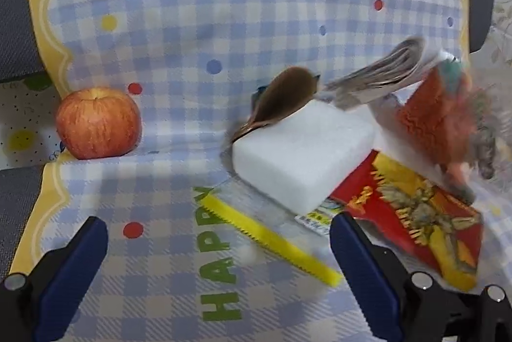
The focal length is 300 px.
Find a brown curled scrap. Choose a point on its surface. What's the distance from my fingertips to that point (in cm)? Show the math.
Where the fingertips would meet: pixel (217, 218), depth ≈ 13.1 cm
Brown curled scrap: pixel (288, 98), depth ≈ 19.6 cm
Forward = object depth − fingertip depth = 19.6 − 13.1 = 6.5 cm
Right of the fingertips ≈ 4.7 cm
Down from the fingertips ≈ -6.2 cm
Distance = √(forward² + right² + down²) = √(6.5² + 4.7² + (-6.2)²) = 10.1 cm
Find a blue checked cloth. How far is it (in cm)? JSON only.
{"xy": [200, 5], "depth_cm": 24.6}
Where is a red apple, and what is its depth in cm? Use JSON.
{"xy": [98, 123], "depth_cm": 24.3}
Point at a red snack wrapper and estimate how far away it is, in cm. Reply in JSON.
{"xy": [415, 216], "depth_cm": 18.2}
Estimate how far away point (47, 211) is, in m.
0.216
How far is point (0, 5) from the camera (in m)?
0.199
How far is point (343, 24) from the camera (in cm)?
30.5
